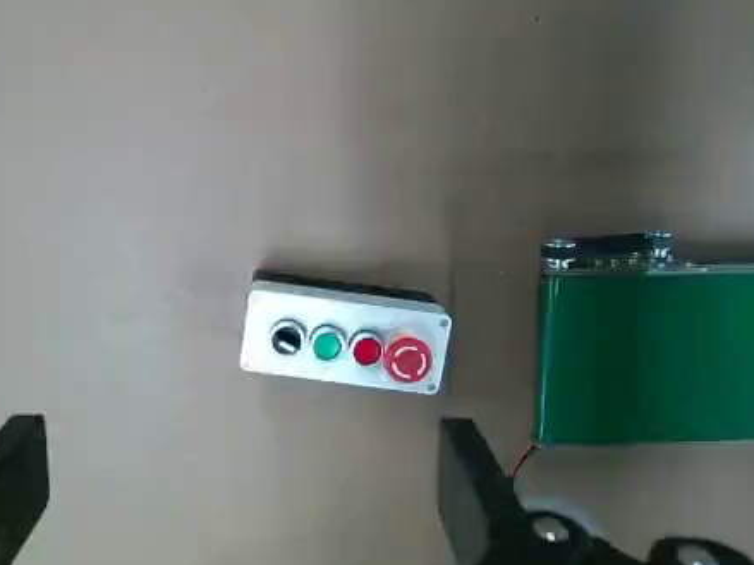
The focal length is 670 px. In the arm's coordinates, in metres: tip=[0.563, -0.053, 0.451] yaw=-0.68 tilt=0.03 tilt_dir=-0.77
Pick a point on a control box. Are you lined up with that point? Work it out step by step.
Control box: at (344, 346)
Going straight down, the gripper lands at: (267, 203)
Offset right in the image ≈ 0.063 m
Offset up in the image ≈ -0.110 m
Image right, in the arm's axes = (cos(yaw), sin(yaw)) = (cos(-0.68), sin(-0.68)) = (0.778, -0.629)
Image up, in the arm's axes = (-sin(yaw), cos(yaw)) = (0.629, 0.778)
Move = offset right * image right + offset up * image up = 0.063 * (0.778, -0.629) + (-0.110) * (0.629, 0.778) = (-0.020, -0.125) m
Goal = tip + move = (0.563, -0.053) + (-0.020, -0.125) = (0.543, -0.178) m
Distance to move = sqrt((-0.020)^2 + (-0.125)^2) = 0.127 m
Lined up (within 0.02 m)? 0.127 >= 0.02, so no
